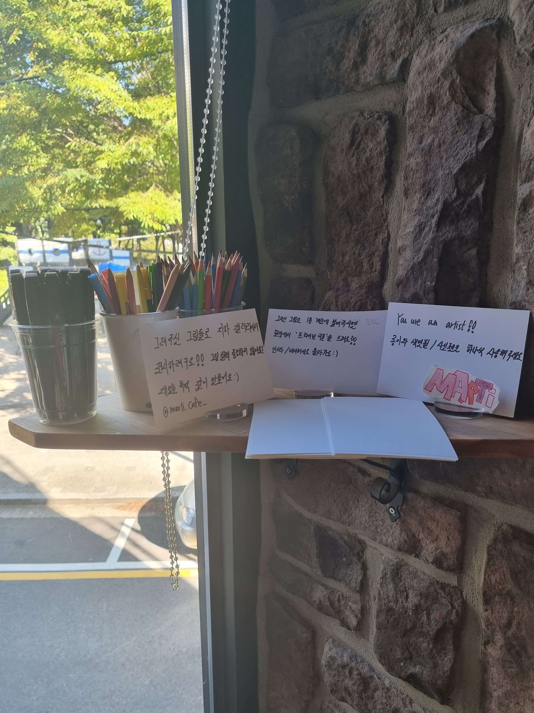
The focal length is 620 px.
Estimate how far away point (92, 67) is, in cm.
74.9
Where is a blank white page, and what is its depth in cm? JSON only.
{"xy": [386, 429], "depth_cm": 58.8}
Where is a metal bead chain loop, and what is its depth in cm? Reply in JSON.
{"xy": [170, 520], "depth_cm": 78.7}
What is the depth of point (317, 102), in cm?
73.1
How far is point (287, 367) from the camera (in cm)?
72.8
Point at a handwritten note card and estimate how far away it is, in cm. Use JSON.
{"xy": [203, 365], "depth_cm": 62.4}
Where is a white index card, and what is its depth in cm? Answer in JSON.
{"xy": [453, 348], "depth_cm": 64.0}
